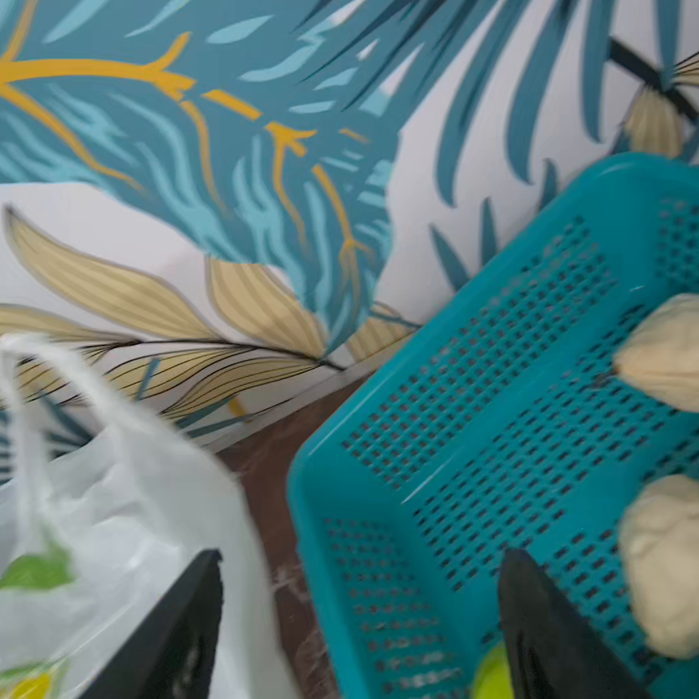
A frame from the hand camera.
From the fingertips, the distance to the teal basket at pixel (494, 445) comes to 12.3 inches.
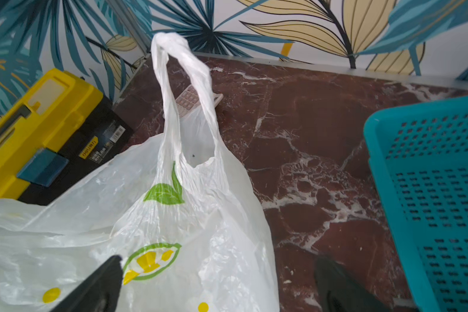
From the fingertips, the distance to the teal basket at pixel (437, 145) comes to 14.8 inches.
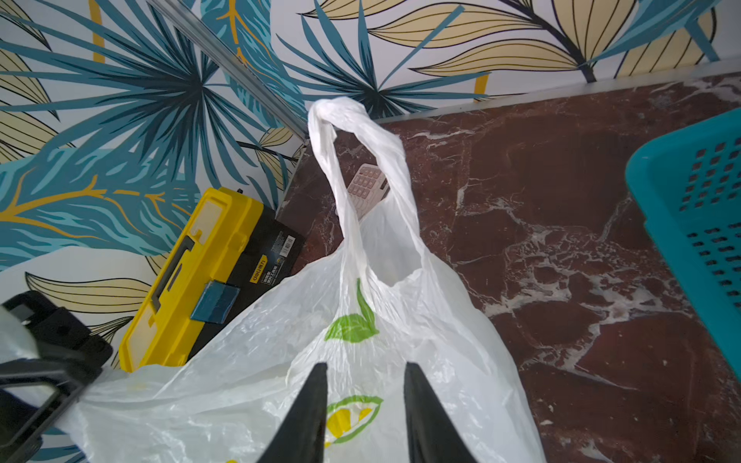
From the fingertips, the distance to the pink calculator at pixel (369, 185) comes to 16.9 inches.
